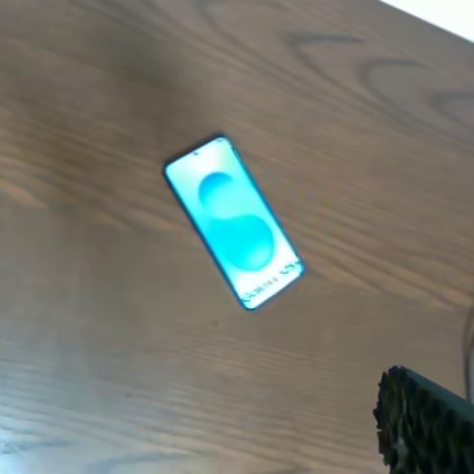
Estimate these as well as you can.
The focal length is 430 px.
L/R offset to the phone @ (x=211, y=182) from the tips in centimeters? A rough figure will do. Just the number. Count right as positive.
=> 3
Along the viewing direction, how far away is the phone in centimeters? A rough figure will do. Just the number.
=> 40
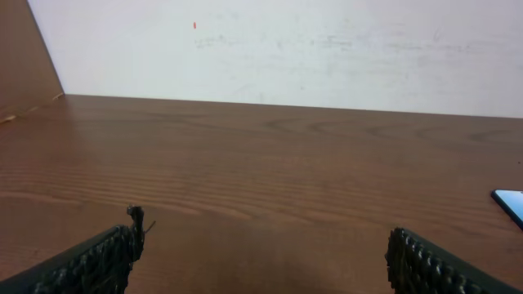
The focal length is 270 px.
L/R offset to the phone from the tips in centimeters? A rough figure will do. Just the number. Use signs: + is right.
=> 32
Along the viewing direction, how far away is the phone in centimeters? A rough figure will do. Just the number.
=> 35
